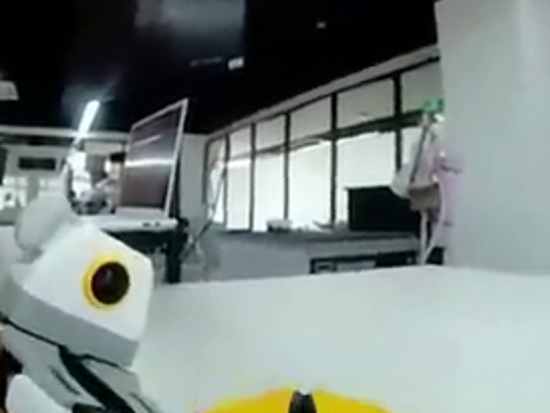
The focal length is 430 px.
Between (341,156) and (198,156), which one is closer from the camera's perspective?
(341,156)

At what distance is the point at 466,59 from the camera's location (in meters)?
2.779

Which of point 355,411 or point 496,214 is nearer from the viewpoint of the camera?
point 355,411

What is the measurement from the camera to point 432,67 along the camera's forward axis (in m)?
3.641

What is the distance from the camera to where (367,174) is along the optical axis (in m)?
4.289

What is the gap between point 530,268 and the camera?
2.389 m

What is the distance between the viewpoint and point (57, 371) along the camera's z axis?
15.5 centimetres

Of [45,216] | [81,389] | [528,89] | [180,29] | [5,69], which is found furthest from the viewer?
[5,69]

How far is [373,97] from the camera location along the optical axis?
4.230 meters

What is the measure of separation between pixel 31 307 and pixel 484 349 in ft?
1.459

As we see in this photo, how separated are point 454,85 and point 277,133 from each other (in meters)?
2.552

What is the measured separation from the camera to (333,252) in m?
2.569

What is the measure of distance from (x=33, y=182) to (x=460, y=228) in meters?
4.673

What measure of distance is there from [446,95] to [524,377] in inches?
117.53

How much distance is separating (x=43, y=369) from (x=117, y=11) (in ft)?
3.223

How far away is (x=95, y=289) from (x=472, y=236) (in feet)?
9.681

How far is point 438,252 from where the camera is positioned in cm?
297.3

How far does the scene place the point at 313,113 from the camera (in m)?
4.826

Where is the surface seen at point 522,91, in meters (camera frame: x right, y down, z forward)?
(1.641, -0.757, 2.425)

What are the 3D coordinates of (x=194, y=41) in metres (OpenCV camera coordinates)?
(-0.165, -0.334, 0.812)

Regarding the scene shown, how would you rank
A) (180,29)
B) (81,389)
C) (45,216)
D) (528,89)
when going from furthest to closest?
(528,89), (180,29), (45,216), (81,389)

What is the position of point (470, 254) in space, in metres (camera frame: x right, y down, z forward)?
(1.363, 0.346, 2.761)

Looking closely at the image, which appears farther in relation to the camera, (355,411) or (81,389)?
(81,389)
